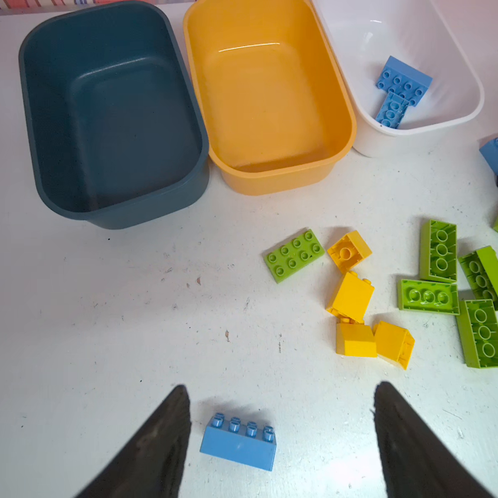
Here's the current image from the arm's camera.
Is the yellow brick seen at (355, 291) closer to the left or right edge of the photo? right
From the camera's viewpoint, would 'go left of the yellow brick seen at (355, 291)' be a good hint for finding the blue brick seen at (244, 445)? yes
